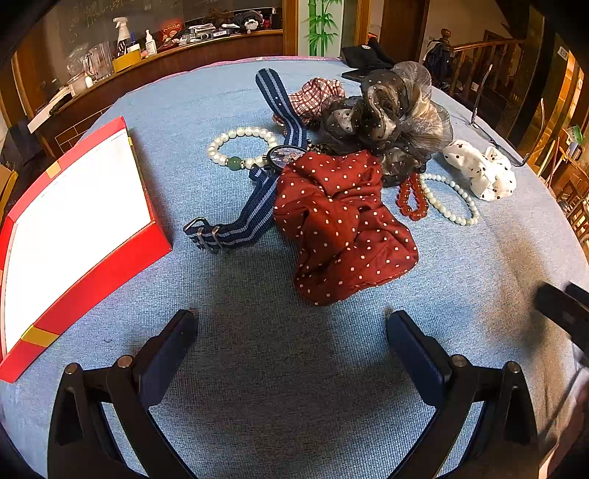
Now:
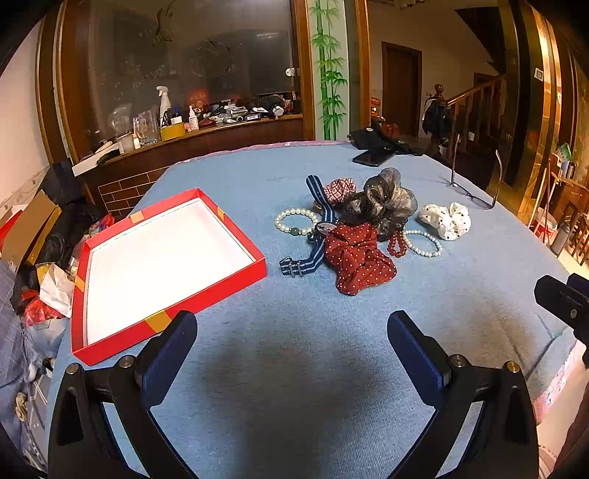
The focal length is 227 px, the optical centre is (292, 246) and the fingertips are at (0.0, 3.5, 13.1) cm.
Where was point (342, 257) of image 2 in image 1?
[304, 224]
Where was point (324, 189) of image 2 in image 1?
[288, 95]
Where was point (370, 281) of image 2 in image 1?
[366, 279]
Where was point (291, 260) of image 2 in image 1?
[204, 225]
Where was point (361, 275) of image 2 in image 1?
[347, 270]
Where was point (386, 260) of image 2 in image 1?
[400, 233]
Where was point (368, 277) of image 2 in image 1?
[362, 271]
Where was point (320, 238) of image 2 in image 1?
[271, 175]
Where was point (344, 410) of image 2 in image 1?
out of view
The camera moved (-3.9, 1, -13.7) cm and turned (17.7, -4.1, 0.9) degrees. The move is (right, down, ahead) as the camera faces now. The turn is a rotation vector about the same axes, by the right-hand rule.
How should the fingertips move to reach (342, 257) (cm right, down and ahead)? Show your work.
Same point in image 1: (304, 224)
Lens distortion: small
Corrected for the turn = (304, 224) rotated by (-17.7, 4.1, -0.9) degrees = (321, 295)
Shift in y = 295 − 257 = 38 px
Pixels from centre = 295 − 246 = 49 px
Depth = (focal length × move down − pixels from centre × move ahead) ÷ shift = (227 × 1 − 49 × (-13.7)) ÷ 38 = (227 − (-671.3)) ÷ 38 = 898.3 ÷ 38 = 23.6 cm
Right of the camera = (x − centre x) × depth ÷ focal length = (342 − 292) × 23.6 ÷ 227 = 5.2 cm
Down from the camera = (y − centre y) × depth ÷ focal length = (257 − 246) × 23.6 ÷ 227 = 1.1 cm
Offset = (right, down, depth) − fingertips = (5.2, 1.1, 23.6) − (0.0, 3.5, 13.1) = (5.2, -2.4, 10.5) cm
Would closing now pinch that exact spot? no
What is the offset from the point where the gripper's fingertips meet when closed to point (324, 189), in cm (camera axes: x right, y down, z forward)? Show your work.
Same point in image 1: (288, 95)
Lens distortion: large, but it mostly cancels out here
Corrected for the turn = (288, 95) rotated by (-17.7, 4.1, -0.9) degrees = (302, 181)
Shift in x = 302 − 324 = -22 px
Pixels from centre = 302 − 292 = 10 px
Depth = (focal length × move right − pixels from centre × move ahead) ÷ shift = (227 × (-3.9) − 10 × (-13.7)) ÷ (-22) = (-885.3 − (-137)) ÷ (-22) = -748.3 ÷ (-22) = 34.0 cm
Right of the camera ≈ 4.9 cm
Down from the camera ≈ -8.8 cm
Offset = (right, down, depth) − fingertips = (4.9, -8.8, 34.0) − (0.0, 3.5, 13.1) = (4.9, -12.3, 20.9) cm
Would closing now pinch that exact spot? no
